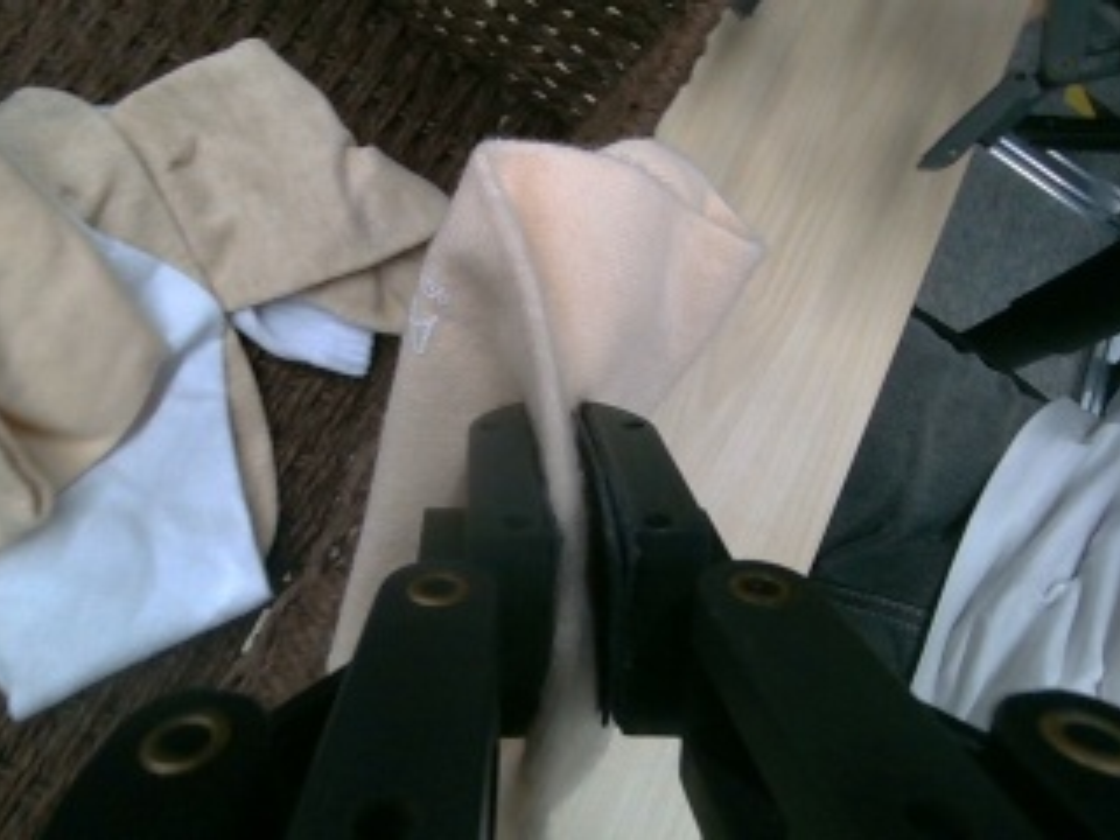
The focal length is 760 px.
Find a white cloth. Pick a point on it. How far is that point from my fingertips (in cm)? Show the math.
Where the fingertips would meet: pixel (548, 470), depth ≈ 11.4 cm
White cloth: pixel (134, 572), depth ≈ 22.5 cm
Forward = object depth - fingertip depth = 22.5 - 11.4 = 11.1 cm
Right of the fingertips ≈ -11.3 cm
Down from the fingertips ≈ 3.8 cm
Distance = √(forward² + right² + down²) = √(11.1² + (-11.3)² + 3.8²) = 16.3 cm
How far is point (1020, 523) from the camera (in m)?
0.391
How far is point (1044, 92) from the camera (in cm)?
25.0
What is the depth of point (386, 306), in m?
0.261
